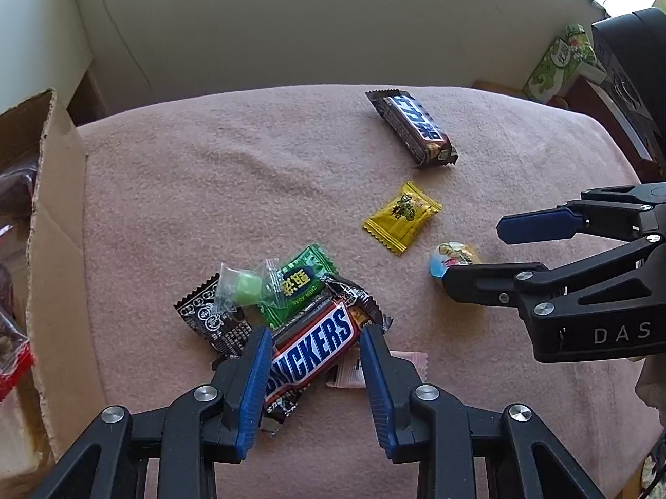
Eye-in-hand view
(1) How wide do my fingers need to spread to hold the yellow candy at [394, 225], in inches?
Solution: 1.0
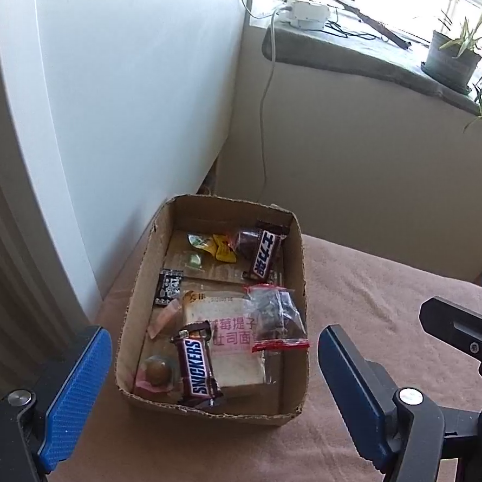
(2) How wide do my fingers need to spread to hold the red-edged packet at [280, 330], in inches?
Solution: 1.8
